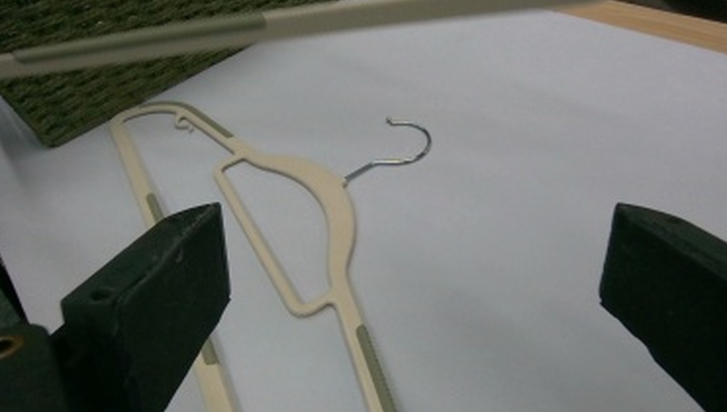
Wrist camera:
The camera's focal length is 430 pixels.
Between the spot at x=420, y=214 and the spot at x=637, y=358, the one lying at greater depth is the spot at x=420, y=214.
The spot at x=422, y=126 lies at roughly 327mm from the camera.
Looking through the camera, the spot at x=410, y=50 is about 404mm away.
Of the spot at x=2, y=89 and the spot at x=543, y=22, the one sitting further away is the spot at x=543, y=22.
